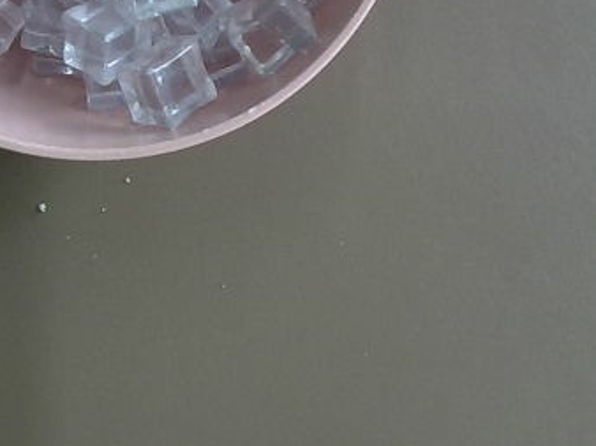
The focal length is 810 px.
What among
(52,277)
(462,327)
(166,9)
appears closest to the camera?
(166,9)

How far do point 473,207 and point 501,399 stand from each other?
90 millimetres

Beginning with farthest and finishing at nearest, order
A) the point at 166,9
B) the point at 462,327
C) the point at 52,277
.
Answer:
the point at 462,327, the point at 52,277, the point at 166,9

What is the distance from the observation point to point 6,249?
342 mm

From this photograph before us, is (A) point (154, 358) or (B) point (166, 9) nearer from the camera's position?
(B) point (166, 9)

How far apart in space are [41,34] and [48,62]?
0.02 metres

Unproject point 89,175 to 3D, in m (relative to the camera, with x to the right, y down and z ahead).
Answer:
(-0.089, -0.020, 0.341)

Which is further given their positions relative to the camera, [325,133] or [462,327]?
[462,327]

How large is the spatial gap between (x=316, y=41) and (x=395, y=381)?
17.8 centimetres

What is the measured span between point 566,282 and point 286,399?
0.447 feet

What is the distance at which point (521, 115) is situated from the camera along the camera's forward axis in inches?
14.23

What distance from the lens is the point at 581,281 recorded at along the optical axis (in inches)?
14.94

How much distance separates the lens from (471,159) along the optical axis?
0.36 m

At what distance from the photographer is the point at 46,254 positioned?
0.34 m

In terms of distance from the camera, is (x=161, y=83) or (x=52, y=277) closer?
(x=161, y=83)

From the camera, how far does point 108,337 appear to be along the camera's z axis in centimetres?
35.6

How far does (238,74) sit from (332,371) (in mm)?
157

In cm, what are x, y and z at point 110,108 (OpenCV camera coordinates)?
(-6.6, -4.0, 27.9)

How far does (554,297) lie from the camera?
0.38 m

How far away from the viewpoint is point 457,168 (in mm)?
362

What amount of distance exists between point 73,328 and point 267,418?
94 millimetres

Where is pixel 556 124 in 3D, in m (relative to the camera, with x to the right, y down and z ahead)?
(0.114, -0.044, 0.364)

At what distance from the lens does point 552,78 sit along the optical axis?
1.182 ft
